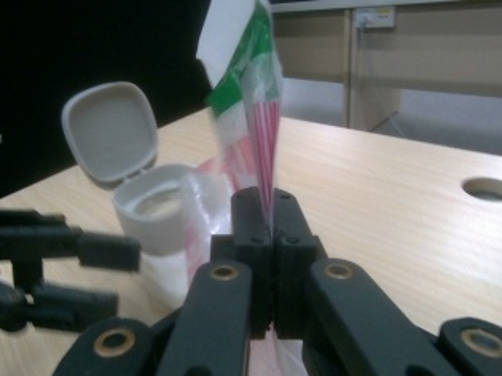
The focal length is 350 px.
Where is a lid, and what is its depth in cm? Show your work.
Position in the image: (109, 125)
Edges: (91, 88), (133, 172)
Apparent span = √((133 − 91)² + (172 − 88)²) = 94 px
Actual span ≈ 7.7 cm
Depth = focal length × actual span / apparent span = 350 × 7.7 / 94 = 28.7 cm
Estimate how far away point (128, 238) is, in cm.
22.5
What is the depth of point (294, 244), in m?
0.08
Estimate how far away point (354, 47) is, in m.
1.61
